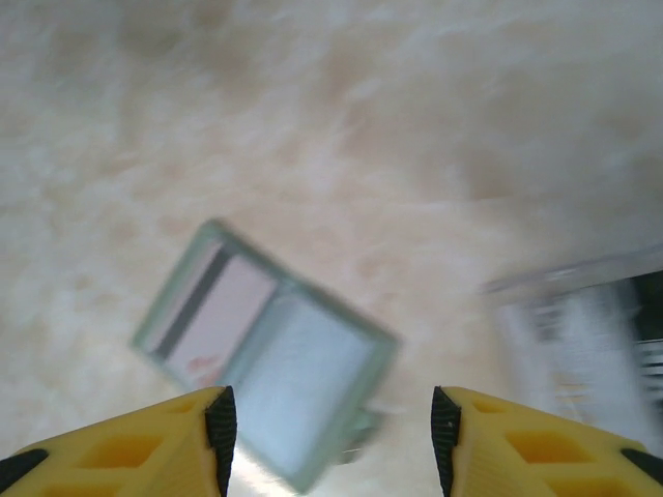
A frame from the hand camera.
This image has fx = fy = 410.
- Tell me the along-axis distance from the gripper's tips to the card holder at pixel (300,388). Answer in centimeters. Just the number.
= 11.4
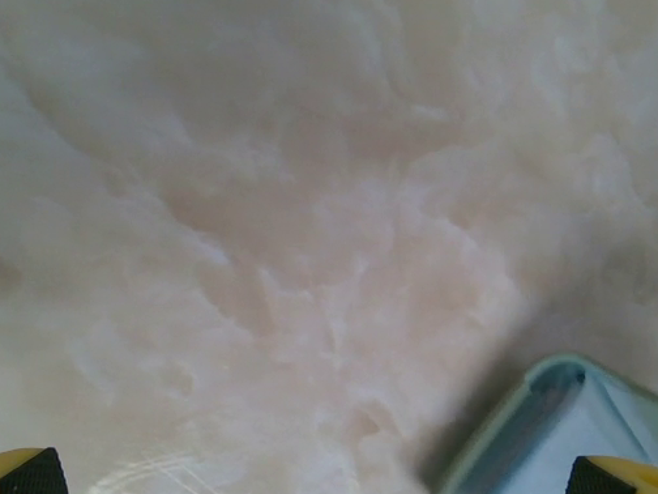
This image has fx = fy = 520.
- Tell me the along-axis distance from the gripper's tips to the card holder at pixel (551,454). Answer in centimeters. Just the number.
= 7.1
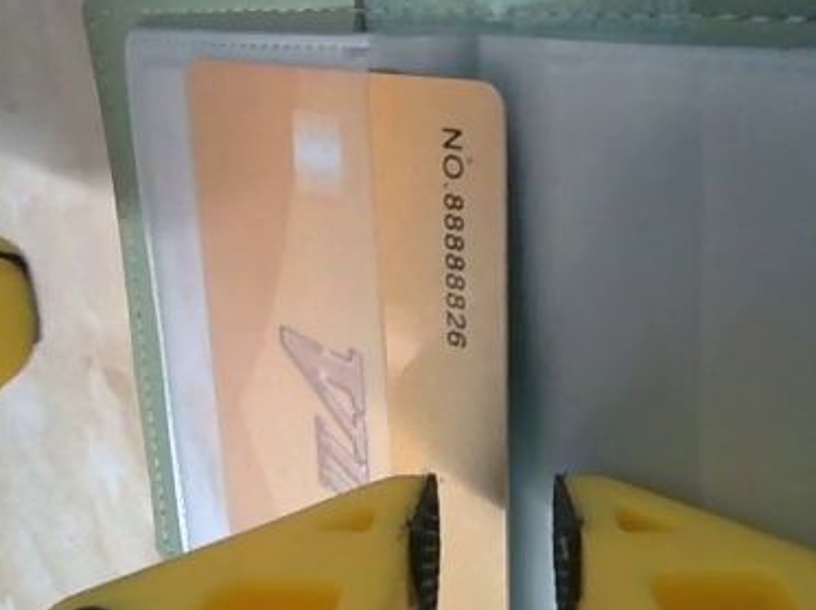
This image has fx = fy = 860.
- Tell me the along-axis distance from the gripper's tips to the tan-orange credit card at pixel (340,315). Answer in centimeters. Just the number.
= 1.7
